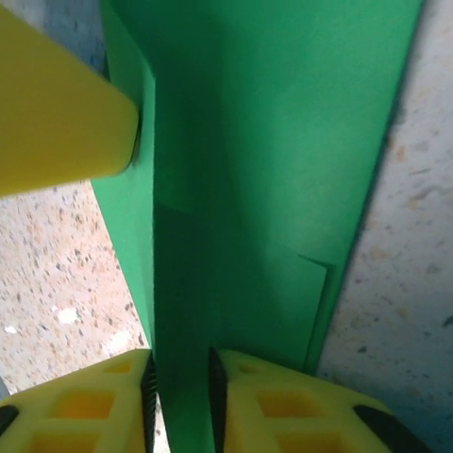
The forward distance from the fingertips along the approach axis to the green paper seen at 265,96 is 0.02 meters.
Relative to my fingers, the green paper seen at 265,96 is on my right.
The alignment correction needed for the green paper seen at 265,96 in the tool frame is 0.02 meters right and 0.06 meters up.
